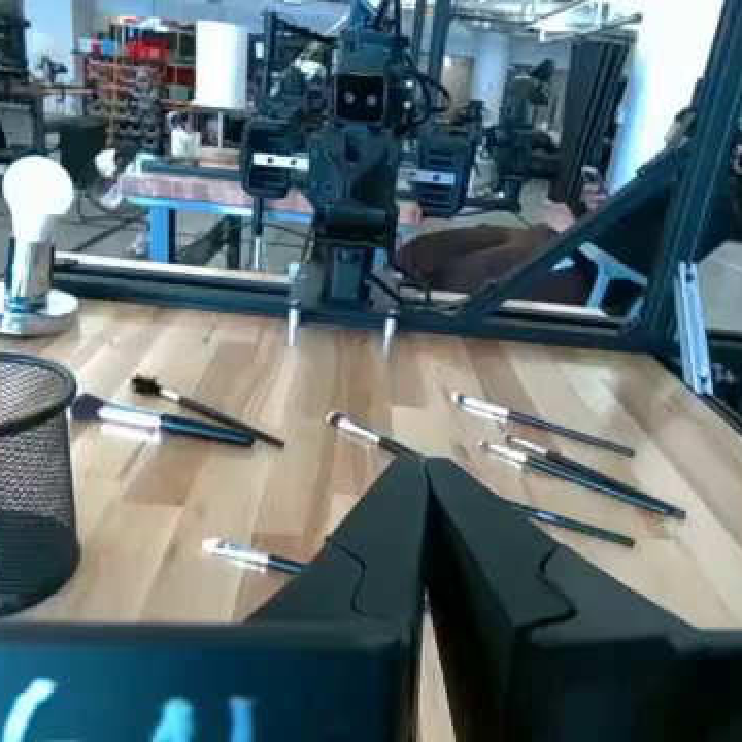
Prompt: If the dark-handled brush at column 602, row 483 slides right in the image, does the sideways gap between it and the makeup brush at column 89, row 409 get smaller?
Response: no

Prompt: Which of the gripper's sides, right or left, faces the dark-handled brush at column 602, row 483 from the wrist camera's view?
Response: right

